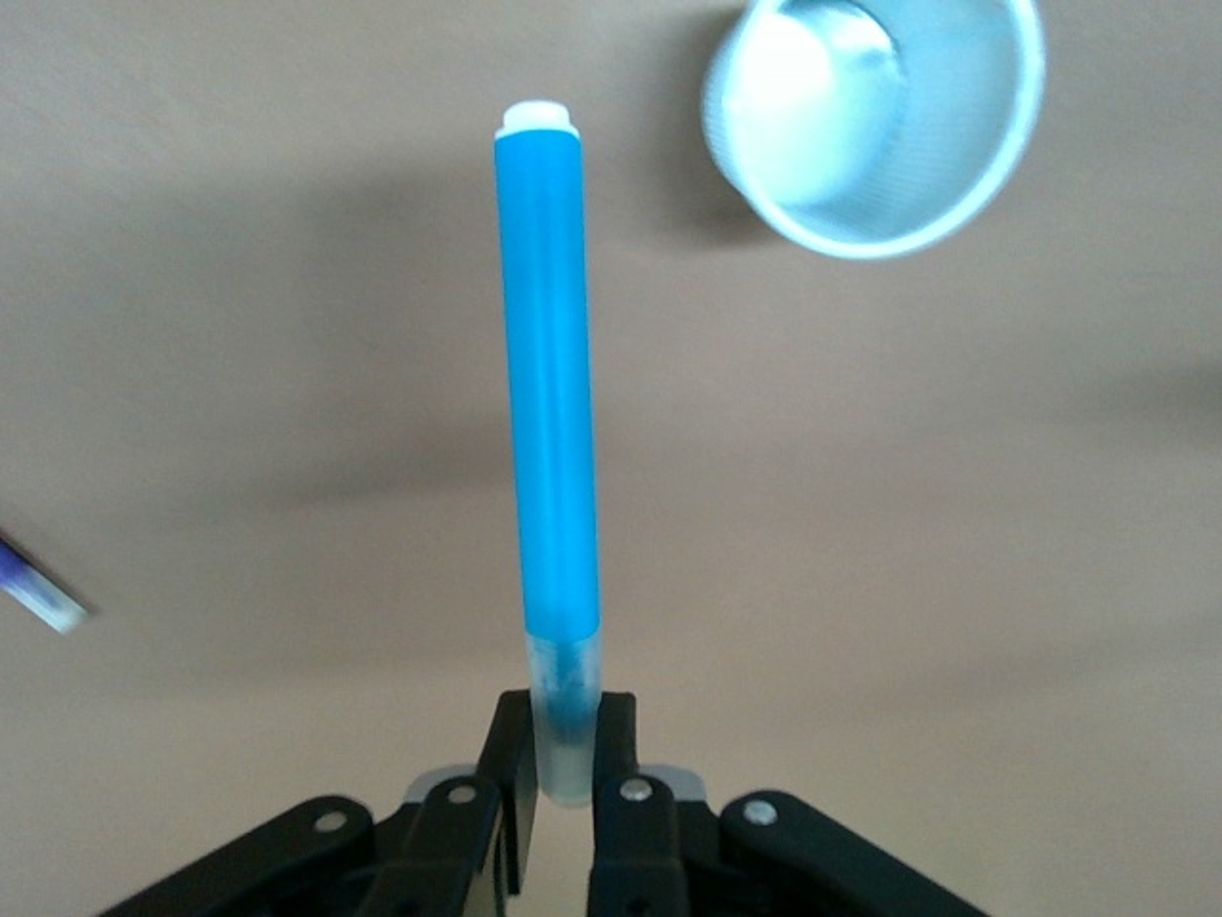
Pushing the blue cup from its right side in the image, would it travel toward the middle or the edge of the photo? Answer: the middle
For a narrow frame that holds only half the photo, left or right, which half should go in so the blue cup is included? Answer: right
